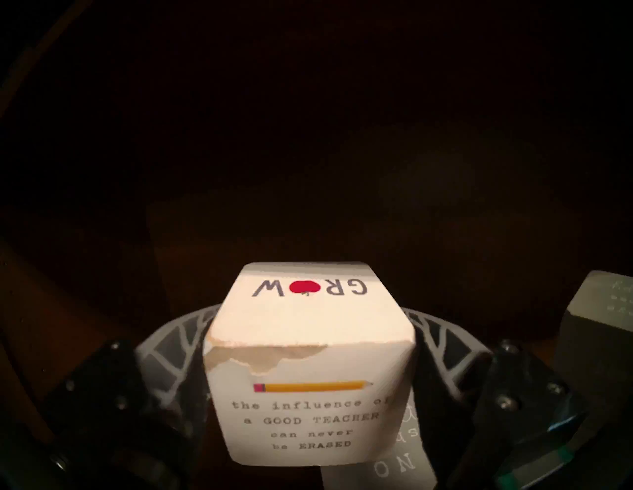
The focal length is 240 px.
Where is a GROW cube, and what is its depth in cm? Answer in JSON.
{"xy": [307, 362], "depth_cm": 7.6}
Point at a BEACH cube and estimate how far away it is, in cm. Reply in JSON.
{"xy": [394, 468], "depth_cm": 10.1}
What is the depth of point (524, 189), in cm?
27.0
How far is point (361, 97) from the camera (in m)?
0.284
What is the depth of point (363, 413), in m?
0.084
